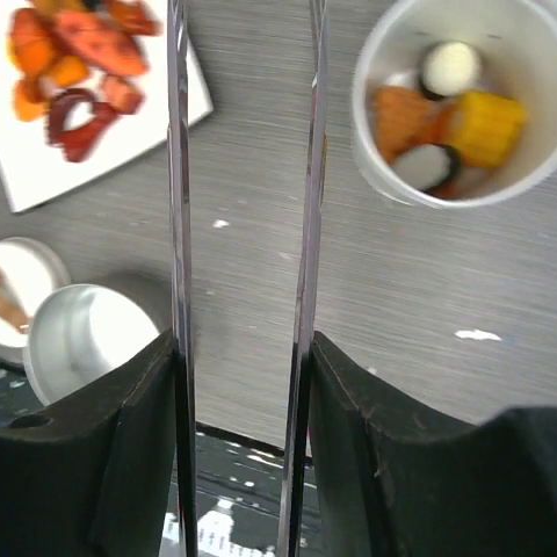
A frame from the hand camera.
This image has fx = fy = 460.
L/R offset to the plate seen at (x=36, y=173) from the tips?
Left by 7.7 inches.
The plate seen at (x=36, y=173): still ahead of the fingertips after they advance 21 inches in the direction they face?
No.
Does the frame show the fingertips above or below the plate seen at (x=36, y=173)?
Below.
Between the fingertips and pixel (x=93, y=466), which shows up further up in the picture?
The fingertips.
